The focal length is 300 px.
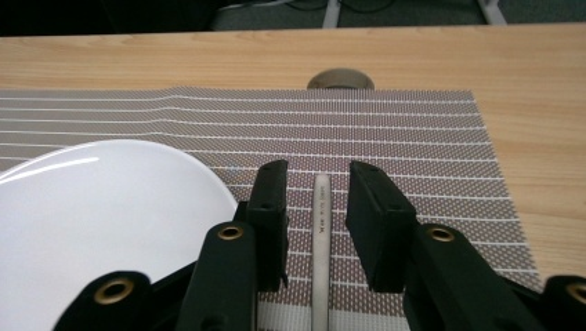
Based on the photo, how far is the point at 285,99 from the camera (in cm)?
22.4

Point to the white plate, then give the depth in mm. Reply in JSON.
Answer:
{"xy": [89, 207], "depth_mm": 177}

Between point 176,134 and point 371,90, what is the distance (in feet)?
0.474

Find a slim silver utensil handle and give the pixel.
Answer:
(321,228)

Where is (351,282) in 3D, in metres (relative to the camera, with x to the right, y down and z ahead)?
(0.028, 0.055, 0.141)

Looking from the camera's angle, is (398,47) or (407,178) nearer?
(407,178)

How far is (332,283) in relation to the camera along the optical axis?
14.2 centimetres

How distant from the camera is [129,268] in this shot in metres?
0.154

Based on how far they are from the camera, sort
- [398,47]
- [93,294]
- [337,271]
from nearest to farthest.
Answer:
[93,294]
[337,271]
[398,47]

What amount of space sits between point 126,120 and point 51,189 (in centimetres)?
7.0

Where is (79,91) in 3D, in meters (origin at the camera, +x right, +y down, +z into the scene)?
(-0.184, -0.064, 0.258)

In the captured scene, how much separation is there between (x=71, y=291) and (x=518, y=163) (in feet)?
0.824

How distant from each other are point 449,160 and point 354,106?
0.072 m

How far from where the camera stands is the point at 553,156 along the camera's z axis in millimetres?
172

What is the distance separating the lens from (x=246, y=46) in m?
0.274

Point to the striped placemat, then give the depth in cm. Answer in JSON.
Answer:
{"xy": [386, 124], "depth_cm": 19.9}

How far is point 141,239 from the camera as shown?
6.41 inches

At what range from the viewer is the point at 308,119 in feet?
0.685

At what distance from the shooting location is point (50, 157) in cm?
18.6
